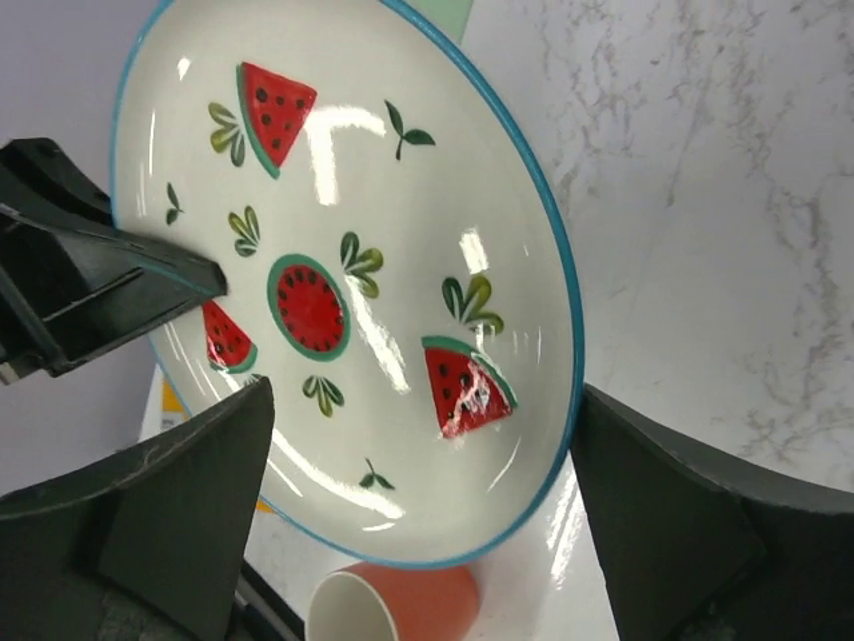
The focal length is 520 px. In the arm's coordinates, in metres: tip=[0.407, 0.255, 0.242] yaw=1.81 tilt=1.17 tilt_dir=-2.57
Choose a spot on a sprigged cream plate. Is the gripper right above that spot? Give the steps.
Sprigged cream plate: pixel (318, 146)
Spot straight below the gripper: (457, 396)
Error right in the image ≈ -0.027 m
Error up in the image ≈ 0.079 m
Image right, in the arm's axes = (cos(yaw), sin(yaw)) = (cos(1.81), sin(1.81)) = (-0.237, 0.972)
Image up, in the arm's axes = (-sin(yaw), cos(yaw)) = (-0.972, -0.237)
Move = error right * image right + error up * image up = -0.027 * (-0.237, 0.972) + 0.079 * (-0.972, -0.237) = (-0.070, -0.045) m
Target = tip + move = (0.407, 0.255) + (-0.070, -0.045) = (0.337, 0.210) m
Length of the move = sqrt((-0.070)^2 + (-0.045)^2) = 0.083 m
Lined up (within 0.02 m)? 0.083 >= 0.02, so no
